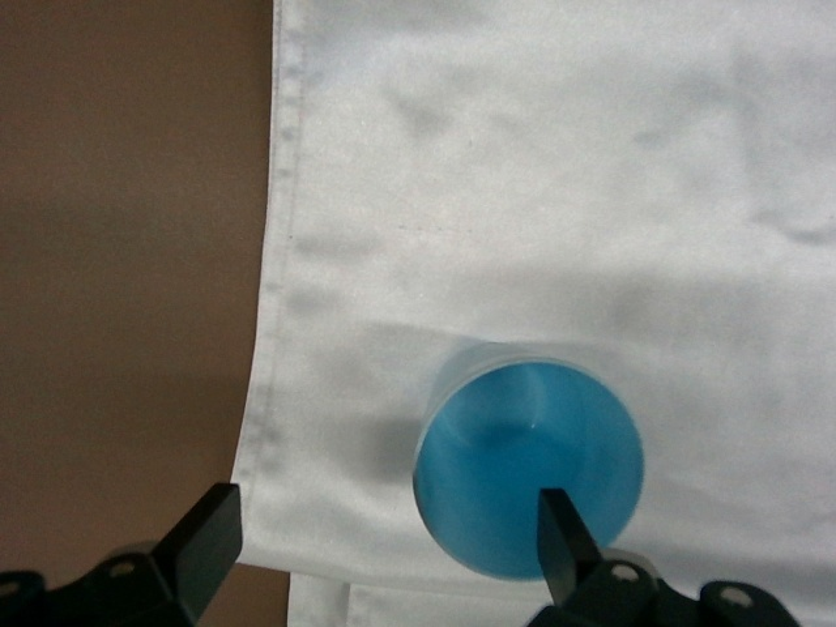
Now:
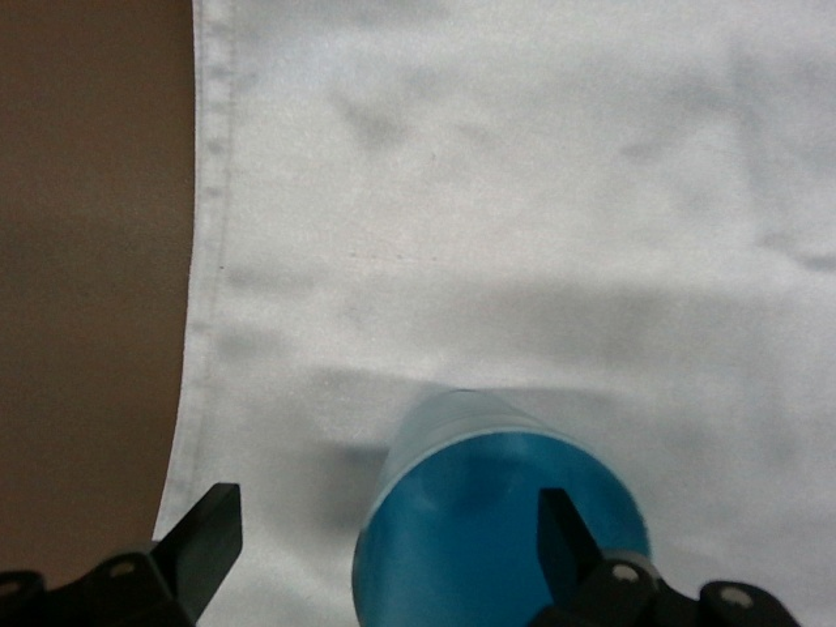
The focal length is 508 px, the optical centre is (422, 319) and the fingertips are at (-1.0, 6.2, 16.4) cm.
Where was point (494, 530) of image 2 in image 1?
[517, 460]
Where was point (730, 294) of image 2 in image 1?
[726, 263]
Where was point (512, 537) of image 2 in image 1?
[533, 465]
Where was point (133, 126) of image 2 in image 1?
[217, 116]
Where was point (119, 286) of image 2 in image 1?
[203, 253]
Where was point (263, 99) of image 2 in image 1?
[327, 94]
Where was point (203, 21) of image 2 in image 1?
[281, 29]
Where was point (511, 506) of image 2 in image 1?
[532, 441]
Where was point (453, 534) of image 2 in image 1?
[484, 462]
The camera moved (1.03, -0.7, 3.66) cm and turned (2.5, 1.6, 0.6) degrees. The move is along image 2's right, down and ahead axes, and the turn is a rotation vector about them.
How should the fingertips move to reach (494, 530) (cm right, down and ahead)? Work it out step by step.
Same point in image 1: (517, 460)
Lens distortion: small
Corrected for the turn = (517, 460) rotated by (-2.5, -1.6, -0.6) degrees = (505, 482)
Shift in y = 482 − 530 = -48 px
Pixels from centre = 482 − 319 = 163 px
Depth = (focal length × move down − pixels from centre × move ahead) / shift = (508 × (-0.7) − 163 × 3.66) / (-48) = (-355.6 − 596.58) / (-48) = -952.18 / (-48) = 19.8 cm
Right of the camera ≈ 2.9 cm
Down from the camera ≈ 8.4 cm
From the fingertips = (right, down, depth) − fingertips = (2.9, 8.4, 19.8) − (-1.0, 6.2, 16.4) = (3.9, 2.2, 3.4) cm
Between the fingers? no
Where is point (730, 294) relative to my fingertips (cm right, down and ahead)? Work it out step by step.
Same point in image 1: (726, 263)
Lens distortion: small
Corrected for the turn = (726, 263) rotated by (-2.5, -1.6, -0.6) degrees = (705, 283)
Shift in x = 705 − 730 = -25 px
Pixels from centre = 705 − 422 = 283 px
Depth = (focal length × move right − pixels from centre × move ahead) / shift = (508 × 1.03 − 283 × 3.66) / (-25) = (523.24 − 1035.78) / (-25) = -512.54 / (-25) = 20.5 cm
Right of the camera = (x − centre x) × depth / focal length = (730 − 422) × 20.5 / 508 = 12.4 cm
Down from the camera = (y − centre y) × depth / focal length = (294 − 319) × 20.5 / 508 = -1.0 cm
From the fingertips = (right, down, depth) − fingertips = (12.4, -1.0, 20.5) − (-1.0, 6.2, 16.4) = (13.4, -7.2, 4.1) cm
Between the fingers? no
